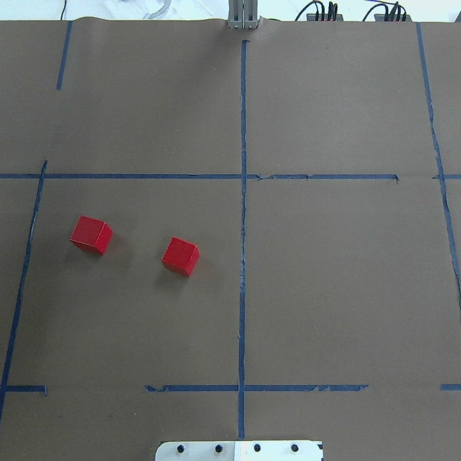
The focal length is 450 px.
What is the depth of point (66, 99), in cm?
96.2
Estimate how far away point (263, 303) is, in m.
0.812
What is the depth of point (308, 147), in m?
0.928
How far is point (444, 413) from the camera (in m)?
0.748
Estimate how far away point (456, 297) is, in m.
0.818
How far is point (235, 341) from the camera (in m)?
0.785
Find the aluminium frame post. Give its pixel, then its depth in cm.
(242, 14), 98.9 cm
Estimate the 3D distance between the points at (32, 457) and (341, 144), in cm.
79.1
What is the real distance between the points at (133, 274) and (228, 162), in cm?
29.0
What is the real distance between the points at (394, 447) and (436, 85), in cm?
73.7
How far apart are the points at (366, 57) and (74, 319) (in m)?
0.823
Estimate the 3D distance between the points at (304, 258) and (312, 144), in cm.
24.8
